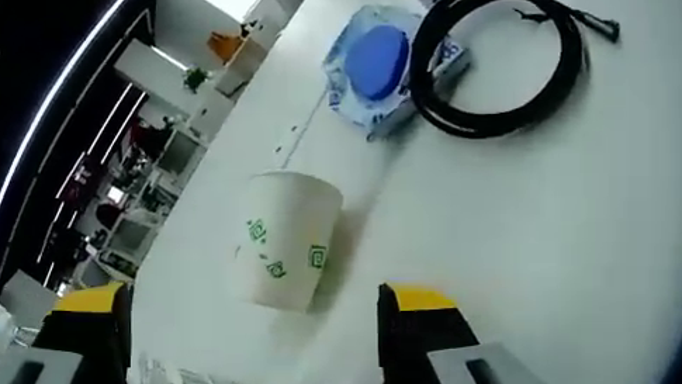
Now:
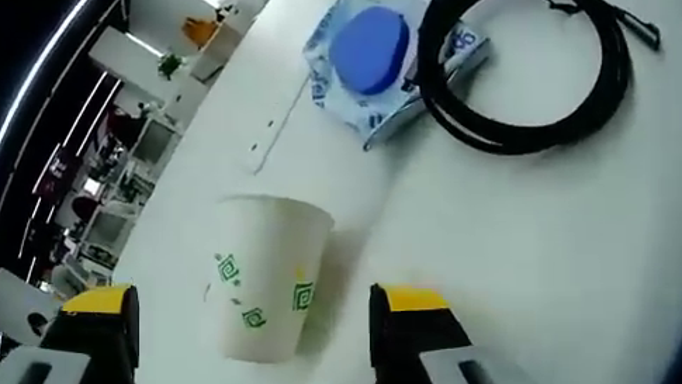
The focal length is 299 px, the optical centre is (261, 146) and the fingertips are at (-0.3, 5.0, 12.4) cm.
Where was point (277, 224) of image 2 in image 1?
[297, 195]
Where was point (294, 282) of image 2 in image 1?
[310, 243]
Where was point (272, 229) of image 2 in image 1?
[293, 199]
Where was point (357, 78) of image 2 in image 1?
[366, 85]
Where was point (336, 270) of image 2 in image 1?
[345, 238]
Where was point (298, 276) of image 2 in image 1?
[313, 239]
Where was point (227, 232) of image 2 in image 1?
[255, 202]
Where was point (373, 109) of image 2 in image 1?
[377, 110]
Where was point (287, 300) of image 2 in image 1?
[304, 257]
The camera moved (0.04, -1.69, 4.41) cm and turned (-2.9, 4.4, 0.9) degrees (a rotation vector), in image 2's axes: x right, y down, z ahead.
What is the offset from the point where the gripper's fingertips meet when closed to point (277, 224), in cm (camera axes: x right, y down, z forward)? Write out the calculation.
Match in image 1: (297, 195)
Lens distortion: small
With the camera's turn undone = (297, 195) rotated by (2.9, -4.4, -0.9) degrees = (274, 179)
Shift in y = 179 − 224 = -45 px
Pixels from centre = 179 − 146 = 33 px
Depth = (focal length × move down − pixels from centre × move ahead) ÷ shift = (299 × (-1.69) − 33 × 4.41) ÷ (-45) = (-505.31 − 145.53) ÷ (-45) = -650.84 ÷ (-45) = 14.5 cm
Right of the camera = (x − centre x) × depth ÷ focal length = (277 − 261) × 14.5 ÷ 299 = 0.8 cm
Down from the camera = (y − centre y) × depth ÷ focal length = (224 − 146) × 14.5 ÷ 299 = 3.8 cm
Offset = (right, down, depth) − fingertips = (0.8, 3.8, 14.5) − (-0.3, 5.0, 12.4) = (1.1, -1.2, 2.1) cm
Would closing now pinch that exact spot? no
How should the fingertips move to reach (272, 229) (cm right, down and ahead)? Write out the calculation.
Match in image 1: (293, 199)
Lens distortion: small
With the camera's turn undone = (293, 199) rotated by (2.9, -4.4, -0.9) degrees = (270, 183)
Shift in y = 183 − 229 = -46 px
Pixels from centre = 183 − 146 = 37 px
Depth = (focal length × move down − pixels from centre × move ahead) ÷ shift = (299 × (-1.69) − 37 × 4.41) ÷ (-46) = (-505.31 − 163.17) ÷ (-46) = -668.48 ÷ (-46) = 14.5 cm
Right of the camera = (x − centre x) × depth ÷ focal length = (272 − 261) × 14.5 ÷ 299 = 0.5 cm
Down from the camera = (y − centre y) × depth ÷ focal length = (229 − 146) × 14.5 ÷ 299 = 4.0 cm
Offset = (right, down, depth) − fingertips = (0.5, 4.0, 14.5) − (-0.3, 5.0, 12.4) = (0.8, -1.0, 2.1) cm
Would closing now pinch that exact spot? no
